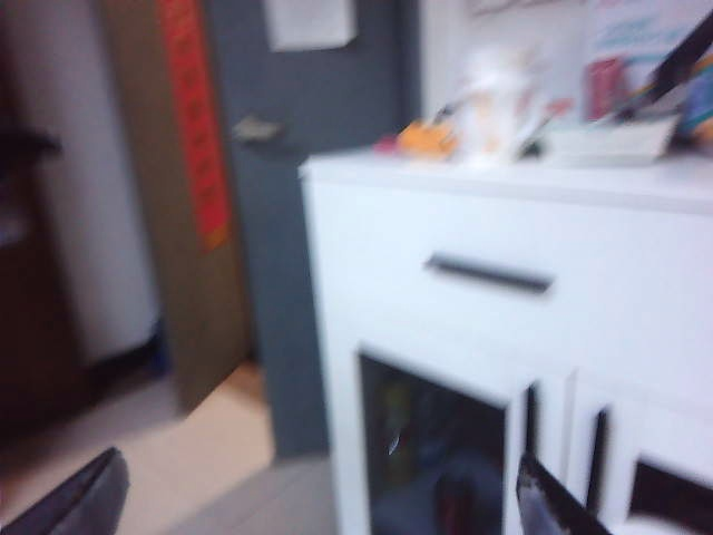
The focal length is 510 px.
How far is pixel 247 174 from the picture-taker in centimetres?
139.3

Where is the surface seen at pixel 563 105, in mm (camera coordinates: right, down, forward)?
(397, -319, 1010)

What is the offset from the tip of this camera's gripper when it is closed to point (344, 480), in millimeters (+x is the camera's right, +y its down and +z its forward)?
(-24, 350, 819)

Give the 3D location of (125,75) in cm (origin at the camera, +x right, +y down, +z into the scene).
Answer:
(-73.2, -58.7, 156.9)

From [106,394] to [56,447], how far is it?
1.191 ft

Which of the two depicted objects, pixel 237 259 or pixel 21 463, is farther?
pixel 237 259

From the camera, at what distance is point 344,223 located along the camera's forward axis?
71.6 centimetres

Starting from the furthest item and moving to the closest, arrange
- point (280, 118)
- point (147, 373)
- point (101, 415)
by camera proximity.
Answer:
point (147, 373) → point (101, 415) → point (280, 118)

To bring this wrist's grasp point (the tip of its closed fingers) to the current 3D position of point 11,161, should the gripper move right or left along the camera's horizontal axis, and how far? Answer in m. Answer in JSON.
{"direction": "left", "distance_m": 0.255}

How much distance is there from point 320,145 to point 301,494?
106.7 cm

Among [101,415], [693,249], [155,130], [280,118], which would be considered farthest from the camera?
[101,415]

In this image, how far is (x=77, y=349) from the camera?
2012mm

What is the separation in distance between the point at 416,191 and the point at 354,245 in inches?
5.58

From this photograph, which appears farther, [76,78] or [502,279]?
[76,78]

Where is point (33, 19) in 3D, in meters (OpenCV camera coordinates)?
(-1.135, -0.850, 1.741)

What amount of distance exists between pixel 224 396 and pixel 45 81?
1.362 meters

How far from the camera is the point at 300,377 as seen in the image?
1635mm

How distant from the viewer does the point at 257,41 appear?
128.4 centimetres

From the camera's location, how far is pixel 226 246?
2.150m

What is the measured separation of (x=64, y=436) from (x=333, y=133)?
1.524m

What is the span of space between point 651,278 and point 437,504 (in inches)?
20.58

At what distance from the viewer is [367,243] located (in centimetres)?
69.5

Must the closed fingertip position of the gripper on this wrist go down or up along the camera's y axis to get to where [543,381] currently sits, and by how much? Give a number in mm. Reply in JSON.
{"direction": "down", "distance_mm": 92}

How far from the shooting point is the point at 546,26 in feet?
3.453

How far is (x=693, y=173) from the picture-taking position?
45.4 cm

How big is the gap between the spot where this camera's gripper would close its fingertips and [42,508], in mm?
44

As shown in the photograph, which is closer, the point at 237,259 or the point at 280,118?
the point at 280,118
